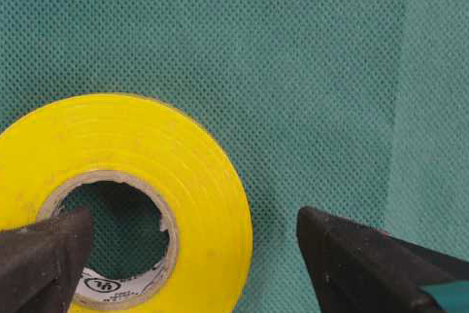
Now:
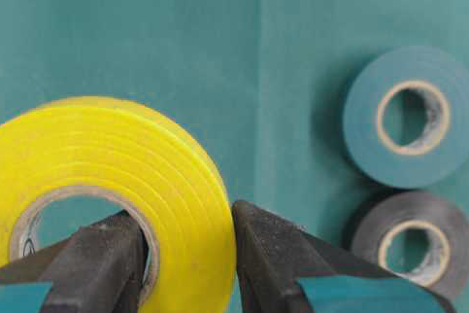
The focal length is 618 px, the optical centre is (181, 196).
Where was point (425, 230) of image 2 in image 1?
out of view
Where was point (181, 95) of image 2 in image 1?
[252, 95]
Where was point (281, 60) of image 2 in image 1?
[457, 30]
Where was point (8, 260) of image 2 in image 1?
moved
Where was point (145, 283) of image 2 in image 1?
moved
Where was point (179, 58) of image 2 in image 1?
[252, 19]
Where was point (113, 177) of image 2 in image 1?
moved
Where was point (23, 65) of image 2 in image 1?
out of view
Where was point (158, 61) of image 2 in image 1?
[210, 24]
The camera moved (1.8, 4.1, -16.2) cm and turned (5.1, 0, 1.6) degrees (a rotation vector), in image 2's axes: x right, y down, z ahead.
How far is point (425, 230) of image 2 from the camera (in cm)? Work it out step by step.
Same point in image 1: out of view, so can't triangulate
Estimated depth ≈ 33.4 cm
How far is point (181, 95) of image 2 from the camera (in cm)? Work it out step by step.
Same point in image 1: (252, 95)
Lens distortion: small
Corrected for the turn = (252, 95) rotated by (-5.1, 0, -1.6) degrees = (249, 149)
Shift in x = 249 - 181 = 68 px
Pixels from centre = 249 - 181 = 68 px
Depth = (focal length * move right - pixels from centre * move ahead) / shift = (618 * 1.8 - 68 * (-16.2)) / 68 = (1112.4 - (-1101.6)) / 68 = 2214 / 68 = 32.6 cm
